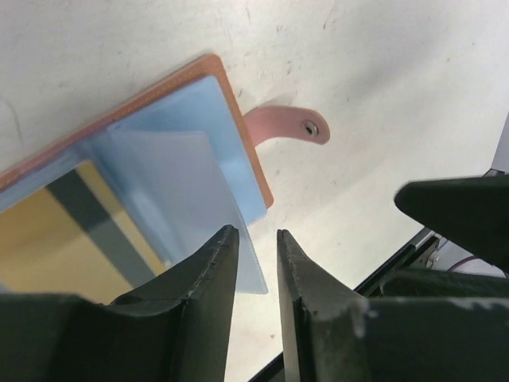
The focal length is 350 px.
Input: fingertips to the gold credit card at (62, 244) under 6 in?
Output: Yes
